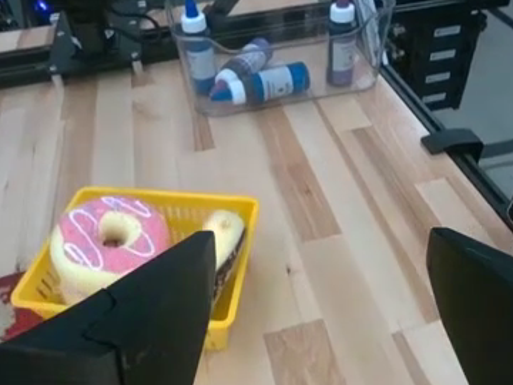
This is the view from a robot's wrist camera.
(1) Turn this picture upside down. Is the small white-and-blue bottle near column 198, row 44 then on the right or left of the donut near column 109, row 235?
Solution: Left
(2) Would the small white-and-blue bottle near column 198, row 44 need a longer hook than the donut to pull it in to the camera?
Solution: Yes
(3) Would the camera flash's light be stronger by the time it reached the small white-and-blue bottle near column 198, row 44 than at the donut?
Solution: No
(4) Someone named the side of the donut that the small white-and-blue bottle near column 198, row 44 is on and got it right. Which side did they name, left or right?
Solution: Right
